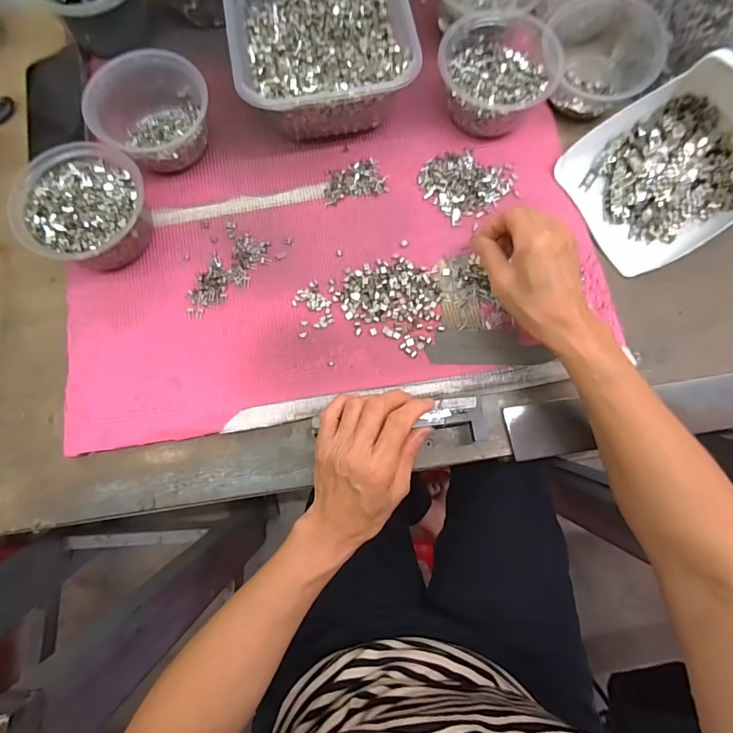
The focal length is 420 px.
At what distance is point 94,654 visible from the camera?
49.8cm

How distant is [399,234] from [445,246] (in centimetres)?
4.7

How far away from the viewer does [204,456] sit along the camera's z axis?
385 mm

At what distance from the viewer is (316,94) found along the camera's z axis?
15.41 inches

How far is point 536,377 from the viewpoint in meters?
0.392

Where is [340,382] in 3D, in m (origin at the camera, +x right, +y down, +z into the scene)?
(-0.025, 0.016, 0.393)

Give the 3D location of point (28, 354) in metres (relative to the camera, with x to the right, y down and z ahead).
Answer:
(-0.334, -0.011, 0.412)

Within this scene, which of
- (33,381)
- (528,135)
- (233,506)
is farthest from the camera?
(233,506)

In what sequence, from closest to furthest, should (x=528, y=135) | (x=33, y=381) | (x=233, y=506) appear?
(x=33, y=381) → (x=528, y=135) → (x=233, y=506)

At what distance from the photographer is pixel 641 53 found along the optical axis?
0.430m

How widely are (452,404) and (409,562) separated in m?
0.314

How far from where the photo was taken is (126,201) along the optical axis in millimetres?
377

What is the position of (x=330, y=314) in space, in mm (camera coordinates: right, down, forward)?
(-35, -50, 404)

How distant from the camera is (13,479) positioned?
0.381 meters

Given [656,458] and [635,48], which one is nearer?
[656,458]

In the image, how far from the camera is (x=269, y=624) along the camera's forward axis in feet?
1.079

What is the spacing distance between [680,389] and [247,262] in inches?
16.95

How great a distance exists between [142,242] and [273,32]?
0.257 metres

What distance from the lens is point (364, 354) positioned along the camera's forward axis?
39.6cm

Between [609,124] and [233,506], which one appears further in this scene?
[233,506]

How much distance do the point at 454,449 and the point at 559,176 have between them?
30.2cm

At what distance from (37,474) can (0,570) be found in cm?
50.8

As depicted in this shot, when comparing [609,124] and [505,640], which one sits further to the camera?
[505,640]
